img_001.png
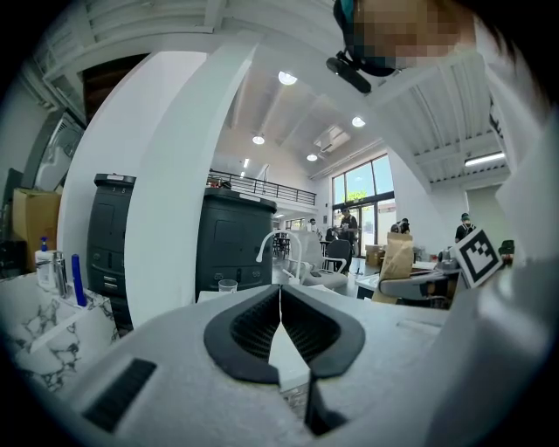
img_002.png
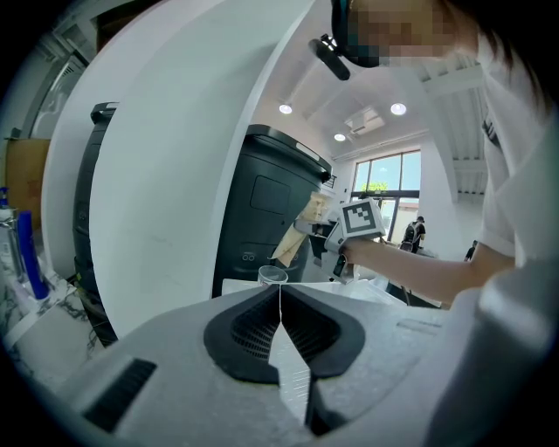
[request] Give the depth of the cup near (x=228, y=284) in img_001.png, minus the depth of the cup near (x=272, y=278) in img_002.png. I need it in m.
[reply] 0.19 m.
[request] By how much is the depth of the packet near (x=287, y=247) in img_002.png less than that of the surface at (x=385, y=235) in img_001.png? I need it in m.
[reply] 3.91 m.
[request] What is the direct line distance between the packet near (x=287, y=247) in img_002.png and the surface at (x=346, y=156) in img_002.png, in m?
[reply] 7.04 m.
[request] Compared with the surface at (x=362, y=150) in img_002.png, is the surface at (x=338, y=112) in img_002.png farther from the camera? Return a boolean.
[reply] False
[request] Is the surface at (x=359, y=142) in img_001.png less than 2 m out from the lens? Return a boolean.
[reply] False
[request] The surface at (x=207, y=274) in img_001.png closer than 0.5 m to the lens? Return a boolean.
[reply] False
